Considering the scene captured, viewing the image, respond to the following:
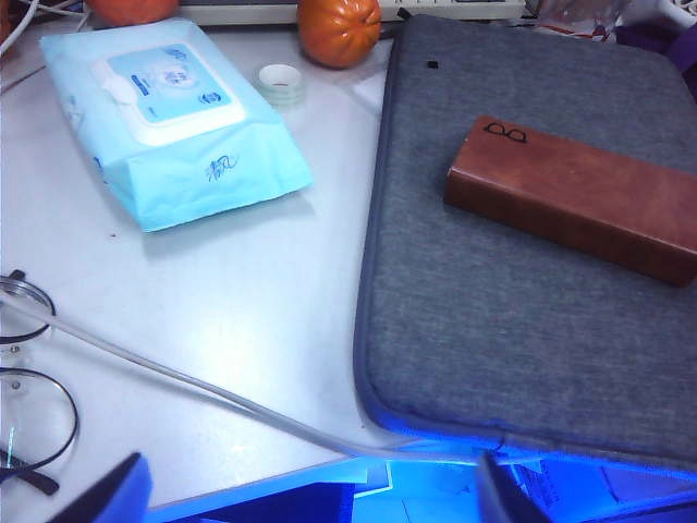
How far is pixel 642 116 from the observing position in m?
0.41

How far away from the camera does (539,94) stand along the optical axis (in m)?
0.42

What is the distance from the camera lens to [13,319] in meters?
0.27

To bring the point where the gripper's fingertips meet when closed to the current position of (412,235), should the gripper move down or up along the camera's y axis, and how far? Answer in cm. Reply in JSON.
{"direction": "up", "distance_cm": 5.5}

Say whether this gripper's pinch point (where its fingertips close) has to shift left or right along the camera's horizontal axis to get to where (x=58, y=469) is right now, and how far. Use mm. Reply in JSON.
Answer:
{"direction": "left", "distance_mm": 129}

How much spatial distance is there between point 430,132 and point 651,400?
0.23 meters

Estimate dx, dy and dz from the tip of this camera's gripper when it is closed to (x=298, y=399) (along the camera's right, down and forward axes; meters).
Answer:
(-0.022, 0.034, 0.167)

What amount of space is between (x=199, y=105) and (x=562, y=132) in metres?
0.27

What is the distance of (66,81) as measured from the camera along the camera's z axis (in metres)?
0.35

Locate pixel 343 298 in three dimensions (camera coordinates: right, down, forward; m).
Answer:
(-0.009, 0.022, 0.307)

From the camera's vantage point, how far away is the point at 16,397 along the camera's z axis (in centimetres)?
24.6

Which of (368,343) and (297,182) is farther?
(297,182)

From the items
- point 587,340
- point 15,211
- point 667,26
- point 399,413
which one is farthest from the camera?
point 667,26

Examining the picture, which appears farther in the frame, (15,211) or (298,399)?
(15,211)

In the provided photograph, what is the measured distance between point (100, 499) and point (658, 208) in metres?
0.32

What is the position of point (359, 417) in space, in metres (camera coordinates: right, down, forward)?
(0.001, 0.081, 0.259)

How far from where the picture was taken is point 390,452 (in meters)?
0.25

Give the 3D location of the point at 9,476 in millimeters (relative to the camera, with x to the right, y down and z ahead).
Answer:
(-154, 95, 218)

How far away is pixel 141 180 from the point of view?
0.29 meters

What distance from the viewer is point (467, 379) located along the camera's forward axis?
25.6 cm

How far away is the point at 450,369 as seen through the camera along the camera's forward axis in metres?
0.26

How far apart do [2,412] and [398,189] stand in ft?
0.84

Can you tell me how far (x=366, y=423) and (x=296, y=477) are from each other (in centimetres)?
4.3

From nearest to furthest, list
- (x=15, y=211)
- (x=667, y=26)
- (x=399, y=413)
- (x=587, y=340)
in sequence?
(x=399, y=413), (x=587, y=340), (x=15, y=211), (x=667, y=26)

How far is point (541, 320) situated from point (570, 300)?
2.6 centimetres

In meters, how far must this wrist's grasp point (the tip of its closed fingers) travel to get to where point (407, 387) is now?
0.16
